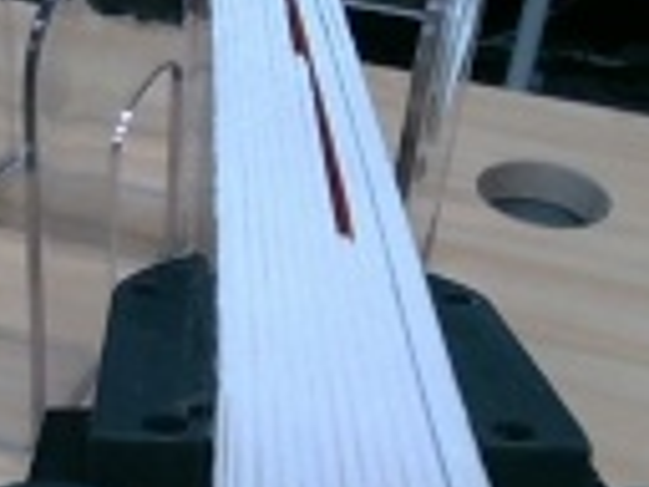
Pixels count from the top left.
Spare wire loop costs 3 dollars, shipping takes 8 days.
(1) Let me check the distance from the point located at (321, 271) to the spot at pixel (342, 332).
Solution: Straight line: 0.008 m.
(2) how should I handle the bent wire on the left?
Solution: Grip gently so it doesn't bend
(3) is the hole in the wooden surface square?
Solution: No, it's round
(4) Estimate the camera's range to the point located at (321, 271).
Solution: I'd say 0.094 m.
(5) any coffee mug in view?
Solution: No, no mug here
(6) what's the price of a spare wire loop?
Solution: 3 dollars
